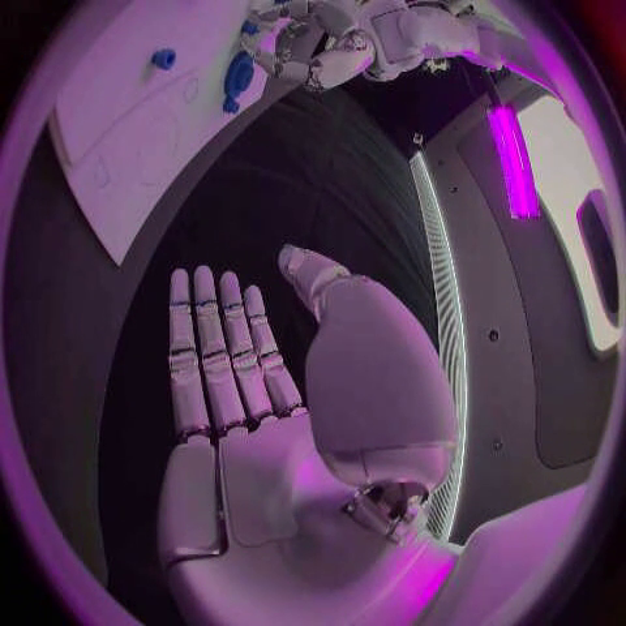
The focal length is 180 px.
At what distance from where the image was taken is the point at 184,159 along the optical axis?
0.531 ft

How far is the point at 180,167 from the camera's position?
162 mm

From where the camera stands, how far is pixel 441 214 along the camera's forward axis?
5.386 ft

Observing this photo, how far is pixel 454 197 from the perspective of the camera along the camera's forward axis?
1.475 metres

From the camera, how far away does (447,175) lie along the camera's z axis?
154.5cm

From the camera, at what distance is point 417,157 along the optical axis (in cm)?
197.7

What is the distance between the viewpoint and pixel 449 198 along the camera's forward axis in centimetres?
153.9
